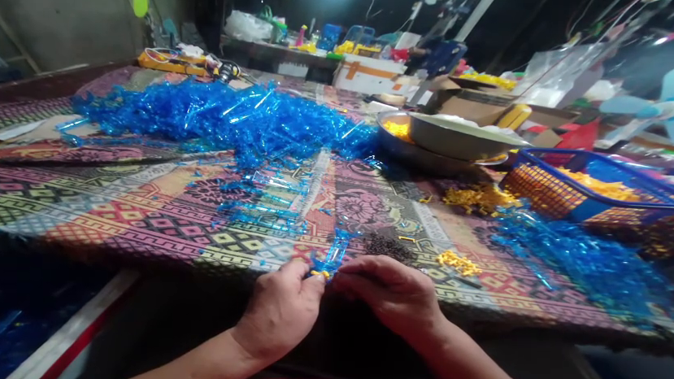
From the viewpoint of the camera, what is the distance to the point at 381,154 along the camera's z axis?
2.440ft

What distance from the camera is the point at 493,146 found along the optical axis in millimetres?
638

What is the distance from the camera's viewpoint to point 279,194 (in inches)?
18.53

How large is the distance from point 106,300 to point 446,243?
1.886ft

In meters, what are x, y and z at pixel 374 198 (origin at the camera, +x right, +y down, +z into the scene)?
(0.072, 0.029, 0.568)

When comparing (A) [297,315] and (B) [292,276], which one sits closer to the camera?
(A) [297,315]

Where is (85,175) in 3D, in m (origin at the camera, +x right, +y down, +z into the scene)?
(-0.421, -0.037, 0.355)

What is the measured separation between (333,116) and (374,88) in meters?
1.84

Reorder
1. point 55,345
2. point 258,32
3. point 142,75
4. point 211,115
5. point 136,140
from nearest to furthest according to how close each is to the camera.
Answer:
1. point 55,345
2. point 136,140
3. point 211,115
4. point 142,75
5. point 258,32

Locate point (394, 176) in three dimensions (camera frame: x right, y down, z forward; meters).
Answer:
(0.130, -0.038, 0.693)

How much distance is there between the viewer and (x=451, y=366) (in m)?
0.23

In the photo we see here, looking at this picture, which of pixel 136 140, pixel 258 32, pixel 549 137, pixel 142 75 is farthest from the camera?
pixel 258 32

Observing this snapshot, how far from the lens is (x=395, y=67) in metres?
2.56

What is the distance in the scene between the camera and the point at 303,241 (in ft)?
1.27

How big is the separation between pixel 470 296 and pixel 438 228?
0.17m

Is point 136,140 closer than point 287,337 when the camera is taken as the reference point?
No

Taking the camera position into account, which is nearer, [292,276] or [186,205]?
[292,276]

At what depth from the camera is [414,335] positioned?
23.1 centimetres

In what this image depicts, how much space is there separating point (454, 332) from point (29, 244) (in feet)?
1.60

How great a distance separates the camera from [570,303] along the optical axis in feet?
1.54

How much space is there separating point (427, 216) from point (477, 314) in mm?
243

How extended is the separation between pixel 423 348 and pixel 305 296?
0.12 meters

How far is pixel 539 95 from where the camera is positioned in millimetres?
1432
